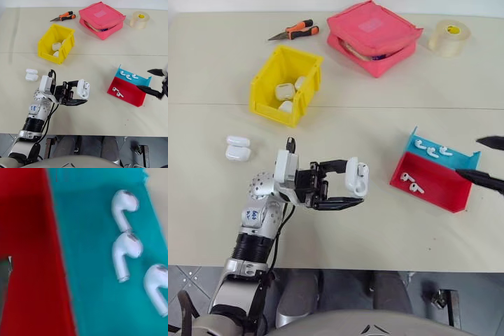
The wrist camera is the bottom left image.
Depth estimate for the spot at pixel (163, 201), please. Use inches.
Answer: 9.5 in
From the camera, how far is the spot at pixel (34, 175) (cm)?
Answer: 21.2 cm
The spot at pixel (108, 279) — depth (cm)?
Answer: 20.8 cm
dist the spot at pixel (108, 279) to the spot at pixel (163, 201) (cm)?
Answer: 8.5 cm
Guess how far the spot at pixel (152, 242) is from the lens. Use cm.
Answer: 22.2 cm
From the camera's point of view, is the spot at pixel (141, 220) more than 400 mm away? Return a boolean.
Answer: false
